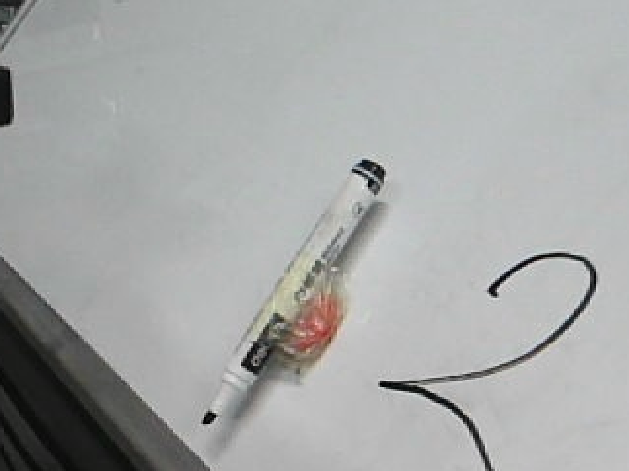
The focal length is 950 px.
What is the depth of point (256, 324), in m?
0.422
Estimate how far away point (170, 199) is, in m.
0.560
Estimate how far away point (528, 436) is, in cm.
33.5
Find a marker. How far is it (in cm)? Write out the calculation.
Pixel: (333, 230)
Edges: (207, 423), (376, 164)
Size in pixels = √((376 - 207)² + (423 - 164)²) = 309 px
Physical size ≈ 13.8 cm
Distance = focal length × physical size / size in pixels = 950 × 13.8 / 309 = 42.4 cm
